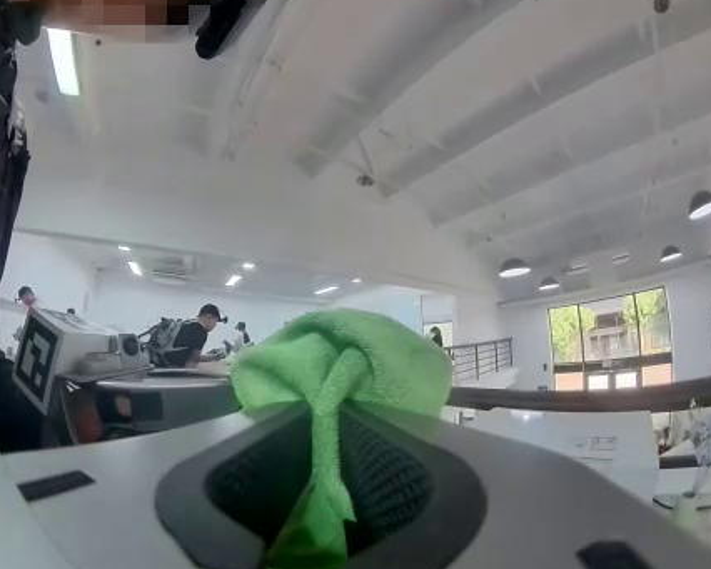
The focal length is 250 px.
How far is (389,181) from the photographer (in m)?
3.642

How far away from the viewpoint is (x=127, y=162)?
197.1cm

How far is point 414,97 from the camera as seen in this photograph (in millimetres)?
2305

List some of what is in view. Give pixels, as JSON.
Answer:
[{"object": "cloth", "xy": [344, 357]}]

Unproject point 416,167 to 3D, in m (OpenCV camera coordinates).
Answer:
(0.874, -1.615, 3.330)

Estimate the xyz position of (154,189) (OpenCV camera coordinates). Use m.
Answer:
(-2.186, -1.057, 2.159)

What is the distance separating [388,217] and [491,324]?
358.9cm

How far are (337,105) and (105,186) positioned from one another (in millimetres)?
2674

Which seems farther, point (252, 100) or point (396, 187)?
point (396, 187)

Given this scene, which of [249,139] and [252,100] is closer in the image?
[252,100]

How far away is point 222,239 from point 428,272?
327.0cm

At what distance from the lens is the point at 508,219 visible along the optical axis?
4.138 metres

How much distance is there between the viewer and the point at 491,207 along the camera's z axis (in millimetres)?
3919

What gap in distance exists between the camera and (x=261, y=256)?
282.1 cm

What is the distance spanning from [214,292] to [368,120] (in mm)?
3449

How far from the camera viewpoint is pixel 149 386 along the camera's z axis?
121mm

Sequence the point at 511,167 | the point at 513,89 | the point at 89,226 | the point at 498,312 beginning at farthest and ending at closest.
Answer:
the point at 498,312 > the point at 511,167 > the point at 513,89 > the point at 89,226

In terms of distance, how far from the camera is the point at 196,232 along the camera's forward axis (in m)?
2.417
